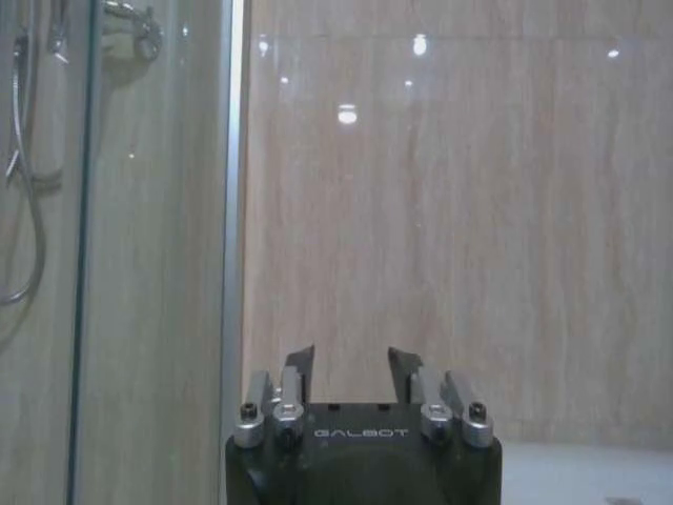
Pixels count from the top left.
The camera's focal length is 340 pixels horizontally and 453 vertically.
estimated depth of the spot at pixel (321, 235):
70.1 centimeters
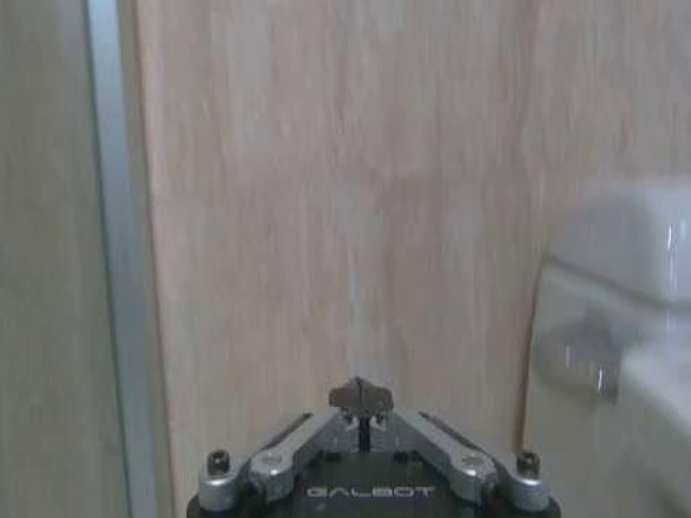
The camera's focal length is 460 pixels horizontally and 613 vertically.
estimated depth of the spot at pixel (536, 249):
45.3 centimeters
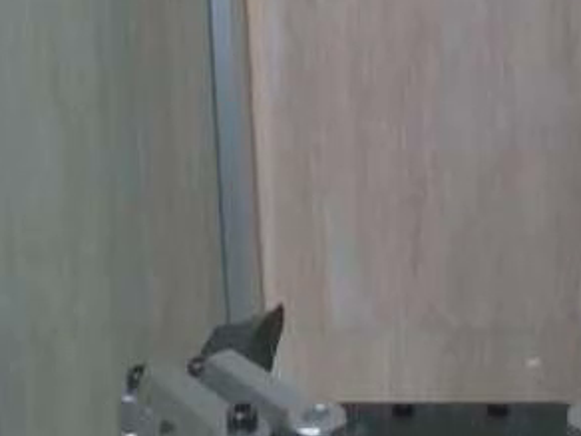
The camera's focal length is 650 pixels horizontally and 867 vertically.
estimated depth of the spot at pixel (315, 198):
74.2 centimeters
